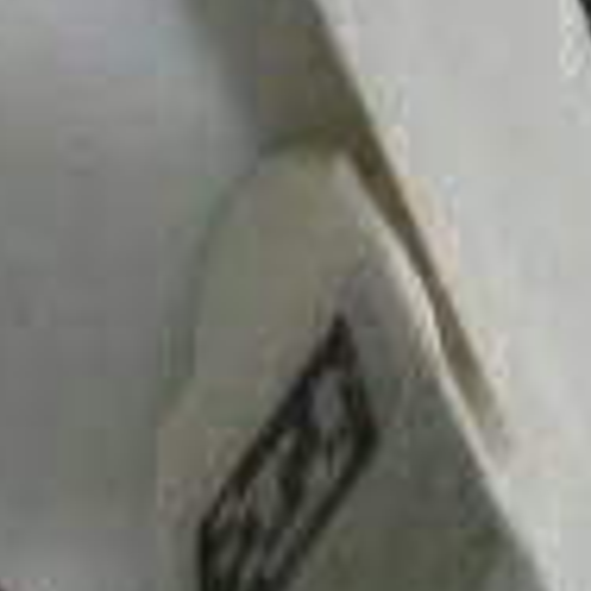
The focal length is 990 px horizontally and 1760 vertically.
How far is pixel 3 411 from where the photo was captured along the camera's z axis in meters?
0.149

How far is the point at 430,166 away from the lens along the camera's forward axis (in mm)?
125

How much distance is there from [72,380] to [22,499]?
0.012 m

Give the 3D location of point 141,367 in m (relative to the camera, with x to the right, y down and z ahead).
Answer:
(-0.023, 0.006, 0.150)

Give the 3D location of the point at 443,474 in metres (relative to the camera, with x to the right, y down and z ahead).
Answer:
(0.011, 0.008, 0.075)

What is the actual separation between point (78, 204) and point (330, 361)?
0.192 ft

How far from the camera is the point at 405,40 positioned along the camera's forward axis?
12.2cm

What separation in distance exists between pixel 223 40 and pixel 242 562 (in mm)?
62

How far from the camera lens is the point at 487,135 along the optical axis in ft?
0.411

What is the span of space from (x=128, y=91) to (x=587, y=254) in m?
0.066

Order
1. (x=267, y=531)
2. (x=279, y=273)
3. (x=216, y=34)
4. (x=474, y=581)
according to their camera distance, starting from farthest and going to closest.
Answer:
1. (x=216, y=34)
2. (x=279, y=273)
3. (x=267, y=531)
4. (x=474, y=581)

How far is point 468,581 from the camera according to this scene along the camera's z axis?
6.6cm

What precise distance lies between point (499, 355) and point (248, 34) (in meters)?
0.045

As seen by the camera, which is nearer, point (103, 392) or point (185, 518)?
point (185, 518)

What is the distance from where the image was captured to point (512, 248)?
12.8 cm

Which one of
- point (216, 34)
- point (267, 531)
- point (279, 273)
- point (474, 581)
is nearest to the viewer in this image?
point (474, 581)

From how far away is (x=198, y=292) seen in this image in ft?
0.489

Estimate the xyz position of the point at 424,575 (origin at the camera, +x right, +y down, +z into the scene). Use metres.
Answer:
(0.009, 0.011, 0.070)

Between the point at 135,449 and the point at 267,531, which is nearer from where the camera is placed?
the point at 267,531

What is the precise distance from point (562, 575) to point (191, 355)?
0.057m

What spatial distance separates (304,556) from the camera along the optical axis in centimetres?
8.5

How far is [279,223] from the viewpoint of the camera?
133 mm

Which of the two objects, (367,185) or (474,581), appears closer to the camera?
(474,581)
